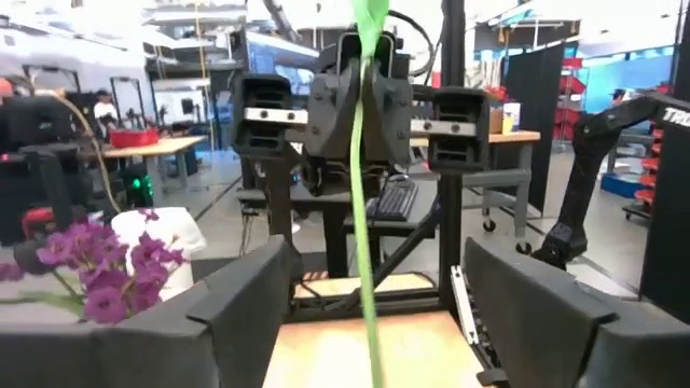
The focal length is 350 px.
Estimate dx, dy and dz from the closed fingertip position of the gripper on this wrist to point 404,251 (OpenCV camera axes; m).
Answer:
(0.109, 0.094, 0.624)

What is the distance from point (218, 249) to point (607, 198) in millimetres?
4587

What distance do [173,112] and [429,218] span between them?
220.19 inches

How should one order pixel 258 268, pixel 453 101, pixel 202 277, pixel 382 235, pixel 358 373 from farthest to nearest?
pixel 202 277 > pixel 382 235 > pixel 358 373 > pixel 453 101 > pixel 258 268

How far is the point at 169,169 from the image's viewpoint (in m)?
5.164

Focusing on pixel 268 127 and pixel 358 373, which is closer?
pixel 268 127

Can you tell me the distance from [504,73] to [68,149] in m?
4.507

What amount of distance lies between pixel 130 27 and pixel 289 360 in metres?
5.985

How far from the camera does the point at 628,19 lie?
4.689 meters

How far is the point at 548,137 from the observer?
9.602 ft

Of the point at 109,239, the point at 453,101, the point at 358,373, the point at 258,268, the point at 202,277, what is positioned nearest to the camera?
the point at 258,268

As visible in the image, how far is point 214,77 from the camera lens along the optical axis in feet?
17.618

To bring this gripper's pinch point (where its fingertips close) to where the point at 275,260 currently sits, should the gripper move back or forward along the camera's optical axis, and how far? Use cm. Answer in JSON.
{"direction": "back", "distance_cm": 2.0}

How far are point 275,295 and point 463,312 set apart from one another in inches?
27.25

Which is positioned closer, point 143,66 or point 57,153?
point 57,153

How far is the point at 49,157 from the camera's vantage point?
3.174 m

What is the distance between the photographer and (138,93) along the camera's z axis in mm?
5161

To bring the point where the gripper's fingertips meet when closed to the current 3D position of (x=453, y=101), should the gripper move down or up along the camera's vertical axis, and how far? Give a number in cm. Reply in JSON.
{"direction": "up", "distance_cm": 9.0}

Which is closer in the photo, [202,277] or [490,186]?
[202,277]

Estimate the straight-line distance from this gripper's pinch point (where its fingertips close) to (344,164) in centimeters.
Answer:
15.0

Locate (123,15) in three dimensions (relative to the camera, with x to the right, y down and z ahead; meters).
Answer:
(-3.188, -2.588, 4.907)

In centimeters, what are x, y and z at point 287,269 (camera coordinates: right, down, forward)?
(-1.7, 2.1, 10.0)

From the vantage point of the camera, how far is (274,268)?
0.290 feet

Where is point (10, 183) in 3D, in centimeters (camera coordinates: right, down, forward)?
(-347.8, -14.3, 356.2)

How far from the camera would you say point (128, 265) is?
41.5 cm

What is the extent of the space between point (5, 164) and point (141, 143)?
1285mm

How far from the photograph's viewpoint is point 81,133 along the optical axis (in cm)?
395.0
